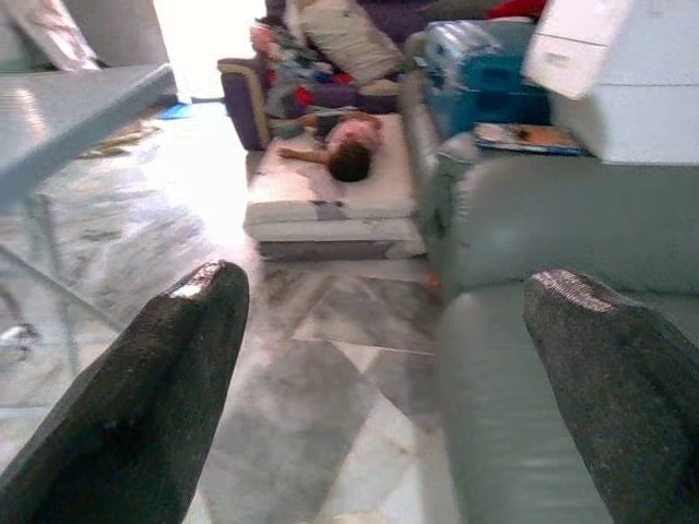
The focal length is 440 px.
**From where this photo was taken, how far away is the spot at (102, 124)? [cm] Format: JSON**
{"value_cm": 69.5}

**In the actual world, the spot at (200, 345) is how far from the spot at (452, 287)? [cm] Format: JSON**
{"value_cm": 77.2}

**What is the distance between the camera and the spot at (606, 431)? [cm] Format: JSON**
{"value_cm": 7.3}

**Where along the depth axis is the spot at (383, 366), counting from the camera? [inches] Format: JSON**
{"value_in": 45.7}

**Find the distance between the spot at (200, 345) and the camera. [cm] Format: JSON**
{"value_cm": 7.1}

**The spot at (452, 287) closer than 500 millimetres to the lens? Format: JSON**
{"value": false}

